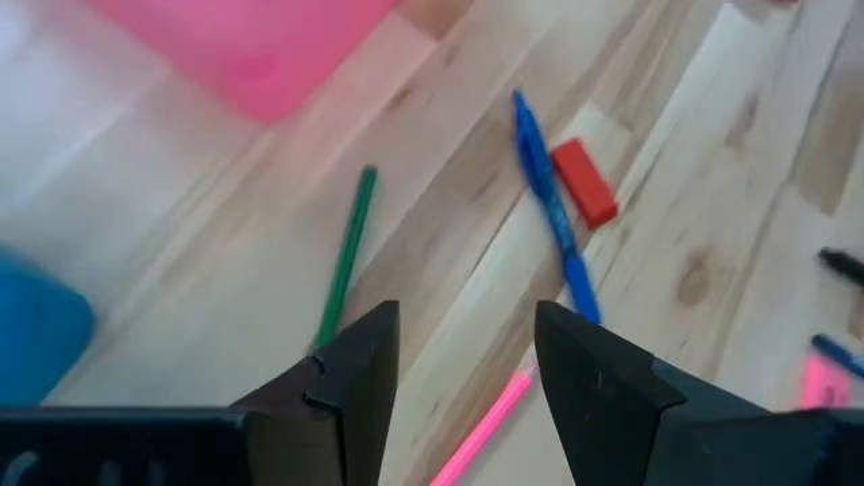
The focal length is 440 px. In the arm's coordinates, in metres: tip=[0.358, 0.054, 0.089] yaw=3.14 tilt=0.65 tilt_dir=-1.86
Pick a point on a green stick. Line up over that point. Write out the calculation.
Green stick: at (344, 255)
Spot straight below the gripper: (412, 345)
Offset right in the picture ≈ -0.033 m
Offset up in the picture ≈ 0.041 m
Picture right, in the arm's axes = (cos(yaw), sin(yaw)) = (cos(3.14), sin(3.14)) = (-1.000, 0.002)
Picture up, in the arm's axes = (-sin(yaw), cos(yaw)) = (-0.002, -1.000)
Move = offset right × picture right + offset up × picture up = -0.033 × (-1.000, 0.002) + 0.041 × (-0.002, -1.000) = (0.033, -0.041) m
Target = tip + move = (0.358, 0.054) + (0.033, -0.041) = (0.391, 0.013) m
Distance to move = √(0.033² + (-0.041)²) = 0.053 m
Lined up before the move (within 0.02 m)? 0.053 ≥ 0.02, so no
